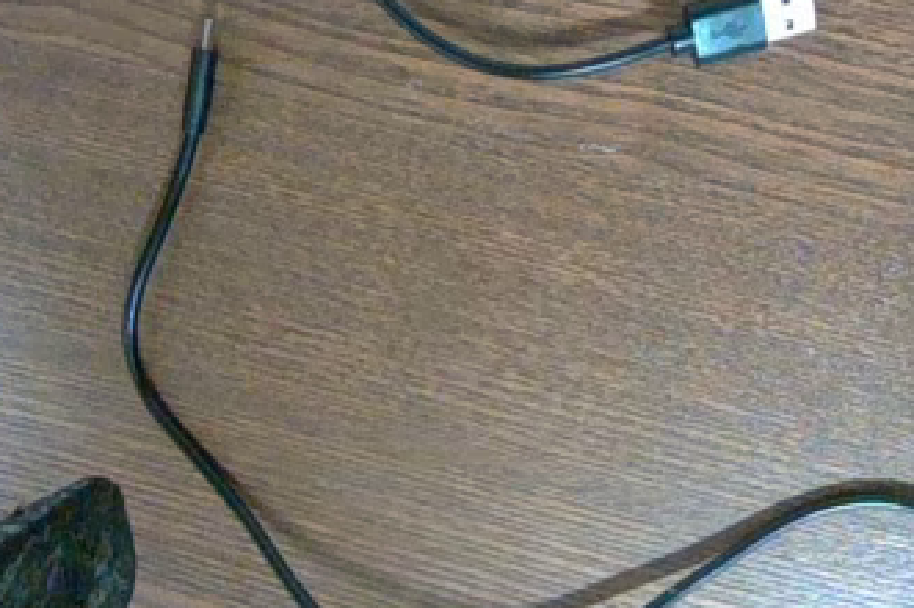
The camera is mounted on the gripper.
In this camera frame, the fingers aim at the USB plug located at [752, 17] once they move up.
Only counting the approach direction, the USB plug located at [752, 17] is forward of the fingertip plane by 13 centimeters.
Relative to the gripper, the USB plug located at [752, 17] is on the right.
